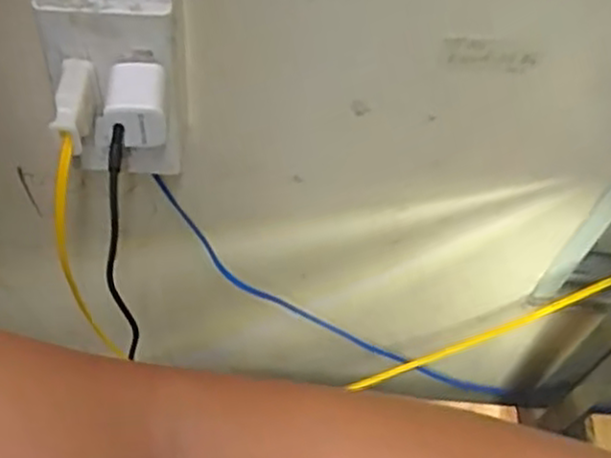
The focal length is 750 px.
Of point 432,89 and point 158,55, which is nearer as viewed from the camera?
point 158,55

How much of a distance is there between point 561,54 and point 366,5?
10.7 cm

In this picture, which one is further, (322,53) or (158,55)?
(322,53)

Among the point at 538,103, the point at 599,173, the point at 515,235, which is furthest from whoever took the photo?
the point at 515,235

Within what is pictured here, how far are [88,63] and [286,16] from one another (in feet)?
0.385

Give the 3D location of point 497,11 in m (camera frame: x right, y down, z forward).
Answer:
(0.097, -0.112, 0.425)

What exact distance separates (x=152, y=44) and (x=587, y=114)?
0.858ft

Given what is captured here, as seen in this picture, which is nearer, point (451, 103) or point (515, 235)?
point (451, 103)

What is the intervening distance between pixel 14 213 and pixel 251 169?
191mm

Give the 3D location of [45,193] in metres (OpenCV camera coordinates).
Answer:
(-0.193, -0.027, 0.545)

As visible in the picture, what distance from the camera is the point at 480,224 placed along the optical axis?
573 mm

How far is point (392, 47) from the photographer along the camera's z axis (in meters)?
0.454

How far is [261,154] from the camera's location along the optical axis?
51.7 centimetres

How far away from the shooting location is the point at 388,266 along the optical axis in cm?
62.3

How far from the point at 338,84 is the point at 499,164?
12.1 cm

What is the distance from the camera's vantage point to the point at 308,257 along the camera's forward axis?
0.611m

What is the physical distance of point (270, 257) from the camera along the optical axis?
611 millimetres

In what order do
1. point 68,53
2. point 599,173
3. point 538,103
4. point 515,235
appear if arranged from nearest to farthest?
point 68,53, point 538,103, point 599,173, point 515,235

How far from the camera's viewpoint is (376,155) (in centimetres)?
51.0

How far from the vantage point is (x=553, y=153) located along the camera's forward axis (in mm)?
511

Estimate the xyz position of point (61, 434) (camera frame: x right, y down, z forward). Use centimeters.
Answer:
(-7.4, 6.2, 21.7)

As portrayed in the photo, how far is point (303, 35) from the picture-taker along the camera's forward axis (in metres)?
0.449

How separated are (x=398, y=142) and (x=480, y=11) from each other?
0.321ft
